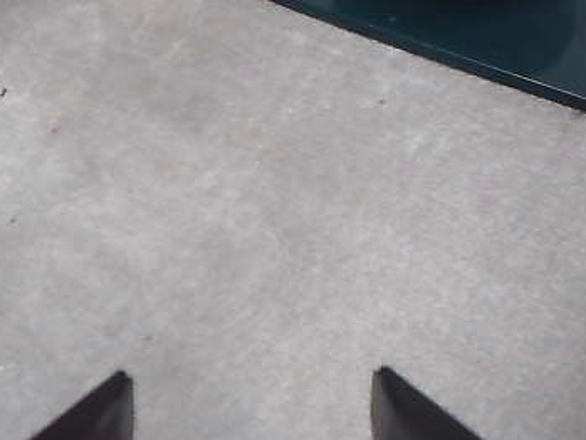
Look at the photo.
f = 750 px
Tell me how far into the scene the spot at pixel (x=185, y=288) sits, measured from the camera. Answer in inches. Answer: 12.6 in
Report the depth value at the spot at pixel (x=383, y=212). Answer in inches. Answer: 12.4 in
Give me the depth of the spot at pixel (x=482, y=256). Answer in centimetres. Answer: 29.9 cm
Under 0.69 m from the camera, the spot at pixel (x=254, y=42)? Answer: yes
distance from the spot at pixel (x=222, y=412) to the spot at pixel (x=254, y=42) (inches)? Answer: 6.9 in
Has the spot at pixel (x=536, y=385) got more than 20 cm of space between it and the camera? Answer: yes
